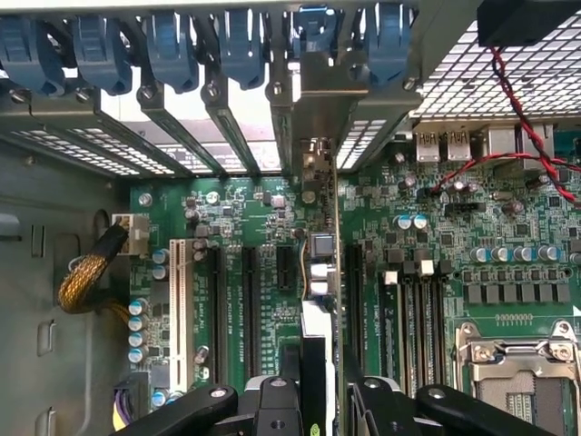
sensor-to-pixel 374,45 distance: 0.10 m
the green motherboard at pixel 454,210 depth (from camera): 0.21 m
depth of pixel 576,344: 0.21 m
